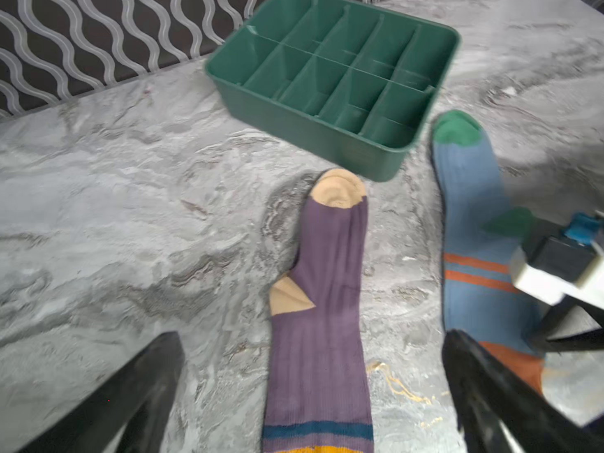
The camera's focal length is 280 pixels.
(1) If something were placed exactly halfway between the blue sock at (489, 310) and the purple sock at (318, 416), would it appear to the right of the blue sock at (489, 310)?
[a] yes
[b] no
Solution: b
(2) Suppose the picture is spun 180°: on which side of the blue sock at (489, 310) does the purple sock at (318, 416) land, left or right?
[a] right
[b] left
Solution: a
